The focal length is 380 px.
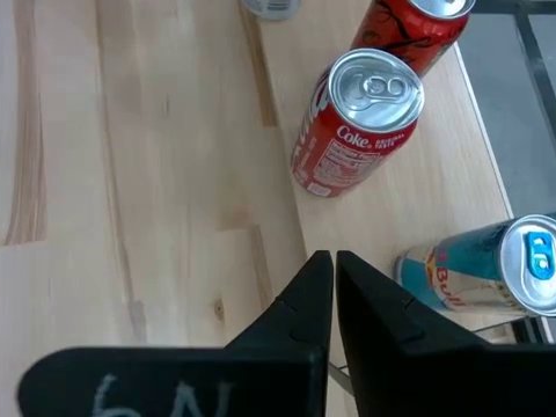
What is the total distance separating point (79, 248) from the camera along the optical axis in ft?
1.078

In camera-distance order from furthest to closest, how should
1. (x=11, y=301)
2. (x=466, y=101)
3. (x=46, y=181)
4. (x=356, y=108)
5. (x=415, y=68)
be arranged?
(x=466, y=101), (x=46, y=181), (x=11, y=301), (x=415, y=68), (x=356, y=108)

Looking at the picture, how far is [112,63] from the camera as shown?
0.371 metres

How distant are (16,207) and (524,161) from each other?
62.51 inches

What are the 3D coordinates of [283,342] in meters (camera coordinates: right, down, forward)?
(0.001, 0.021, 0.060)

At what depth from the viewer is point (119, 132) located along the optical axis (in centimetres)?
35.6

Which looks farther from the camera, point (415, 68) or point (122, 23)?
point (122, 23)

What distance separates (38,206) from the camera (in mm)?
333

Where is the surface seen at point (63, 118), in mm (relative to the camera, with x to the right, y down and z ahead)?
(-194, -81, 353)

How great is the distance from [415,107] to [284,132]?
0.474 feet

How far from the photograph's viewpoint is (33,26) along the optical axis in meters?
0.369

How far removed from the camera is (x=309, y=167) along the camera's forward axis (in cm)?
27.0

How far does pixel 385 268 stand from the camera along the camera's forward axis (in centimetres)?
31.1

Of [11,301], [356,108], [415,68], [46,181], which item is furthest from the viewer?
[46,181]

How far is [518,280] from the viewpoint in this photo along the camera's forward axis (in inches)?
7.08

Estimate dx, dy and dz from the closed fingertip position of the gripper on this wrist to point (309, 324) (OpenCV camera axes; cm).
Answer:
(-1.3, 0.3, -4.4)

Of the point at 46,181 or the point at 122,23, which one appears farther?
the point at 122,23

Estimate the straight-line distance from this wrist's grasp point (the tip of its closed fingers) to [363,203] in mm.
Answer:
222

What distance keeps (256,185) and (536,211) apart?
1399 millimetres

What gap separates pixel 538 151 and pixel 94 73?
158.9cm

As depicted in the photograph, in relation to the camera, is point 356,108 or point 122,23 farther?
point 122,23

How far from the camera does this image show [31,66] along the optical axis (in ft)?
1.181

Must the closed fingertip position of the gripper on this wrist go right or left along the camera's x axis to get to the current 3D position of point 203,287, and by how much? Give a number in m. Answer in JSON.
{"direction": "left", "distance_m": 0.083}

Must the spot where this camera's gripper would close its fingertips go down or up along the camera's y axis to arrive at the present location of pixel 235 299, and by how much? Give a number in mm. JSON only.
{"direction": "down", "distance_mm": 62}

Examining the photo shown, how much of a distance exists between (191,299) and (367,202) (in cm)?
17.3

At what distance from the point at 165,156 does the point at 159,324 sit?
149 mm

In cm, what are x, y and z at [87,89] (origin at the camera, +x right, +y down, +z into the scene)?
(-17.7, -11.1, 36.2)
